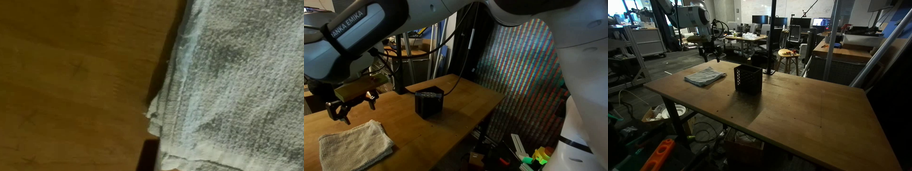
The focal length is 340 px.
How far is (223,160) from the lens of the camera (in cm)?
26.0

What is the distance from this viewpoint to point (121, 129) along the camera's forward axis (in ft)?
0.916

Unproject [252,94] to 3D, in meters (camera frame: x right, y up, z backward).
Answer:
(0.072, -0.006, -0.237)

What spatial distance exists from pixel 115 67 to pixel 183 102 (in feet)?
0.203

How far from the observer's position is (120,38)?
260mm

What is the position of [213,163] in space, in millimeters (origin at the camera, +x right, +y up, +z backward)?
(49, -63, -266)

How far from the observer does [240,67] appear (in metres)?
0.233

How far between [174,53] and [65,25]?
8.7 cm

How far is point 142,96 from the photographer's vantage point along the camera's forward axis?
268 mm

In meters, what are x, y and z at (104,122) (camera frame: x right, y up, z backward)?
(-0.038, -0.031, -0.281)

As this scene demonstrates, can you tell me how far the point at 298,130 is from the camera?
0.779ft

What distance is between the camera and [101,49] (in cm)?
26.5

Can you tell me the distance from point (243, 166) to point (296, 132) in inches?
1.91

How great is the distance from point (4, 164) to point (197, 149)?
17.5 centimetres

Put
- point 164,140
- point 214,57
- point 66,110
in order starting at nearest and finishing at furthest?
point 214,57 → point 164,140 → point 66,110

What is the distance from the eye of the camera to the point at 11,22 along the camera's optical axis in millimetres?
274

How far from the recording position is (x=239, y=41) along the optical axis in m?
0.230

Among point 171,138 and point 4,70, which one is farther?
point 4,70

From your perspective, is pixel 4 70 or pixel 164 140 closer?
pixel 164 140

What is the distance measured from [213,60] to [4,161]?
8.10 inches

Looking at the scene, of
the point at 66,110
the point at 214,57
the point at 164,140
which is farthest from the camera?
the point at 66,110

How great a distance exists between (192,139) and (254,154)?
0.161 ft

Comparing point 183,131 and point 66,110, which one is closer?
point 183,131
